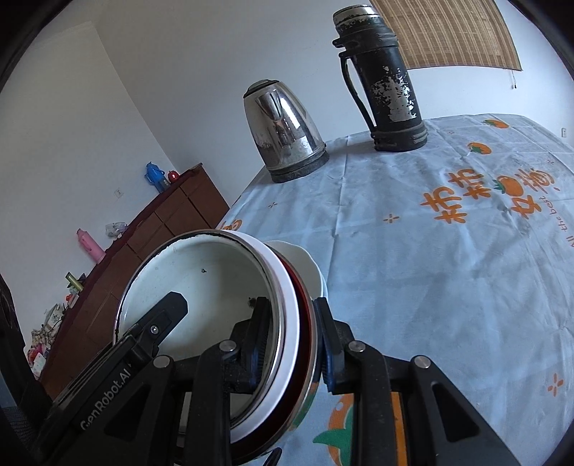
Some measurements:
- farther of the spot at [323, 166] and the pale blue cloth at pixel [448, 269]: the spot at [323, 166]
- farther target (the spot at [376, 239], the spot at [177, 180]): the spot at [177, 180]
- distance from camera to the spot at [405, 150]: 0.380 metres
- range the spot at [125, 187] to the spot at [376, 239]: 2.470 metres
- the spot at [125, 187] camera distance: 1.784 metres
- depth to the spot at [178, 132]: 1.956 metres
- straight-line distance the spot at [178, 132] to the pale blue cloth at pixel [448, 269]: 2.587 metres
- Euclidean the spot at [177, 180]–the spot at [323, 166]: 2.032 metres
